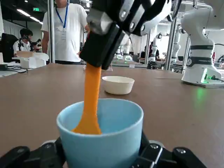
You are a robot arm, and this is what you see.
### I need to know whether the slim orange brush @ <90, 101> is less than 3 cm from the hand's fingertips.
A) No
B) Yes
A

